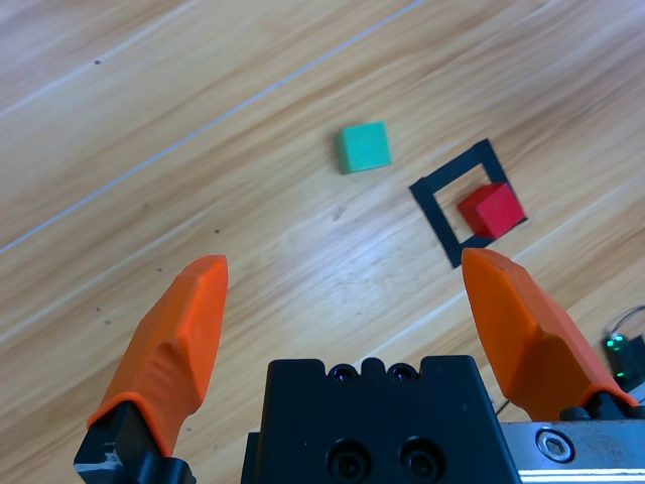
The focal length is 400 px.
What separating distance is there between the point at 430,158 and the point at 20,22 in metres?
0.398

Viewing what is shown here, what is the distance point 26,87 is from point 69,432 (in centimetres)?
32.9

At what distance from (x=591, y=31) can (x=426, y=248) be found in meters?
0.294

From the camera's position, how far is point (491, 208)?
0.385m

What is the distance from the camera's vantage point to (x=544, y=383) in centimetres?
9.5

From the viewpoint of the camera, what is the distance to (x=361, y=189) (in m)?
0.405

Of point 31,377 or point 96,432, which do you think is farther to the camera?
point 31,377

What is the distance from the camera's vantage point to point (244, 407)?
0.412 m

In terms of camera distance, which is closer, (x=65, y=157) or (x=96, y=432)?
(x=96, y=432)

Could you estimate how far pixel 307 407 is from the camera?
70 millimetres

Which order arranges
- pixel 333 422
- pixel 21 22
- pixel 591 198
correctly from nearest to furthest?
pixel 333 422
pixel 21 22
pixel 591 198

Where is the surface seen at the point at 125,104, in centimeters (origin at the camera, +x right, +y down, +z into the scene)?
(-18.2, -13.0, 36.4)

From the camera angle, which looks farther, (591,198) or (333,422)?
(591,198)

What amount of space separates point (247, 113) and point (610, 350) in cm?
48.9

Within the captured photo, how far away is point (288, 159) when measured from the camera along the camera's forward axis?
0.392 metres

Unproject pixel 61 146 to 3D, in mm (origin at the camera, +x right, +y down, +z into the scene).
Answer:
(-238, -90, 360)

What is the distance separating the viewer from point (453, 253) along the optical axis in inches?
16.85

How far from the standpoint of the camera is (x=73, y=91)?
0.357 meters

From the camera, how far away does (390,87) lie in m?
0.398

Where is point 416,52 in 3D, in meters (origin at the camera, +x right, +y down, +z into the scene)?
(0.096, -0.194, 0.398)

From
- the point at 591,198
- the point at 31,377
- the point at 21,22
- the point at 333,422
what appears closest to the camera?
the point at 333,422

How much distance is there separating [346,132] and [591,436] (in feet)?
1.050

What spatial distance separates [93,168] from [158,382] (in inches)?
13.57
